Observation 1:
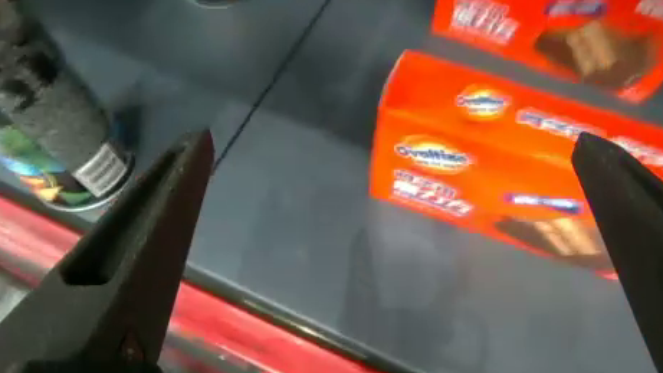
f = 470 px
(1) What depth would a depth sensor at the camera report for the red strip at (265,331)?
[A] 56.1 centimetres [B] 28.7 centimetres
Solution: B
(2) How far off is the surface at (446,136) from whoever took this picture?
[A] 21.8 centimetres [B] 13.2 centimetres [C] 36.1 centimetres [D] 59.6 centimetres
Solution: A
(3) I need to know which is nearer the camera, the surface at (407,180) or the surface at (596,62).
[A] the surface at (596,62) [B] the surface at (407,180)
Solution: B
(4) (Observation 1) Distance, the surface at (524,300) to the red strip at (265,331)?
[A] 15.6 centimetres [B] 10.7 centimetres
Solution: A
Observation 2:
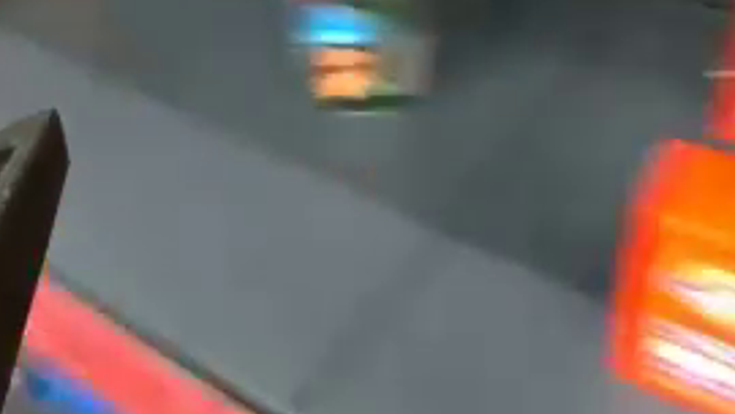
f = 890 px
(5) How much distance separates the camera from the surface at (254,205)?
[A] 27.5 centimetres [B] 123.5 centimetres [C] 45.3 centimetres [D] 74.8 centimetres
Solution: C
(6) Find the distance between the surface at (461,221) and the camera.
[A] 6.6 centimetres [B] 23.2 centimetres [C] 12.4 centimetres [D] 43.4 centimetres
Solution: D
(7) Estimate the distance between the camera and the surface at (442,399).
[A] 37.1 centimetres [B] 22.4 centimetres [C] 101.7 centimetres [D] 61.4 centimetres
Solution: A
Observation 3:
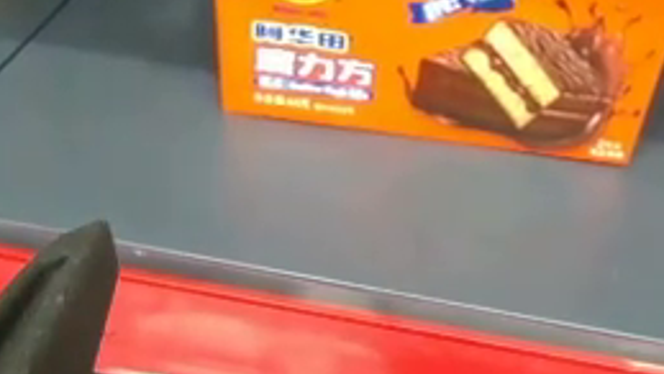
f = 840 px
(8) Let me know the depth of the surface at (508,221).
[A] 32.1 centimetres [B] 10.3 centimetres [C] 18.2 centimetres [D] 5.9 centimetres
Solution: A
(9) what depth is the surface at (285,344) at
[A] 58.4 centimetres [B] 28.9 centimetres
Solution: B
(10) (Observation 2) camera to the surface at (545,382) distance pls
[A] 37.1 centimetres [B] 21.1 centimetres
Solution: A
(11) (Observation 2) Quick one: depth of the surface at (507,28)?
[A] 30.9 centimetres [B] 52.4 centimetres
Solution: B
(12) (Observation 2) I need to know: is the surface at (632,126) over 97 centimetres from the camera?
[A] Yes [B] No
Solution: B
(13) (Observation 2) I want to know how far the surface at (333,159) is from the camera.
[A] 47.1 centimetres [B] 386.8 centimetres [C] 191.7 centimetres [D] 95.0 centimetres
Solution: A
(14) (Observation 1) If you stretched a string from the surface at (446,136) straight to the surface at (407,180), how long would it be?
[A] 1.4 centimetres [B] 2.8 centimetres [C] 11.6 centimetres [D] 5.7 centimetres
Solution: D
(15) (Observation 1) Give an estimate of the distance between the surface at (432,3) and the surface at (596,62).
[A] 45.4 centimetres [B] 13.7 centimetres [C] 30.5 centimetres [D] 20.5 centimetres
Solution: B
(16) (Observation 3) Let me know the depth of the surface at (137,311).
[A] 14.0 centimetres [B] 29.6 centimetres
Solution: B
